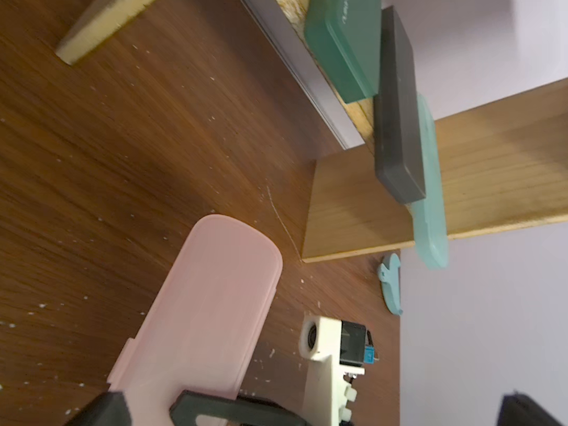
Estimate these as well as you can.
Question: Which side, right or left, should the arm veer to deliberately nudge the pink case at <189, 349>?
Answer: left

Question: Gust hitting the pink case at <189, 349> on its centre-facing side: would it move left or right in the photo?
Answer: left

